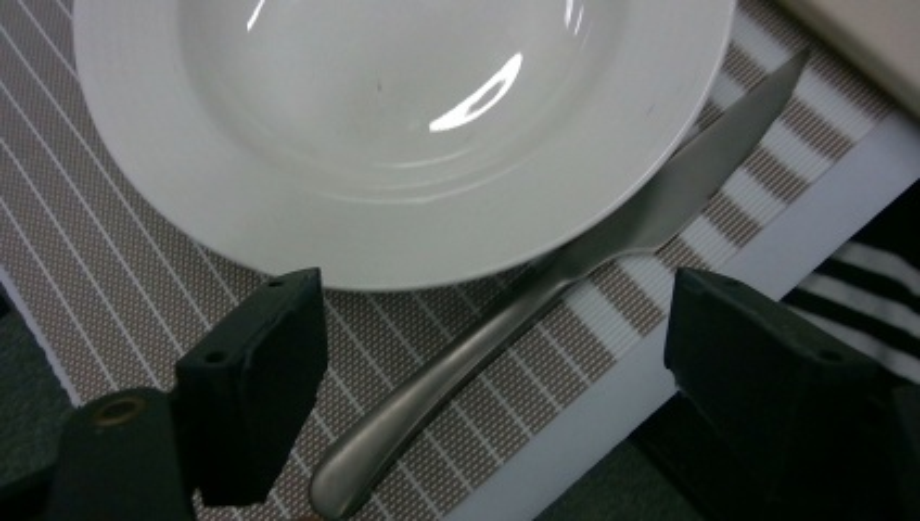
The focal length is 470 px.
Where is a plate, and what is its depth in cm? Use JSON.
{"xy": [385, 142], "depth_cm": 17.7}
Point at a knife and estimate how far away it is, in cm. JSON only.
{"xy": [660, 211], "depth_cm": 17.2}
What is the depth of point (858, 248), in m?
0.17
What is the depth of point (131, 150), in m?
0.15
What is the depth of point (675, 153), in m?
0.18
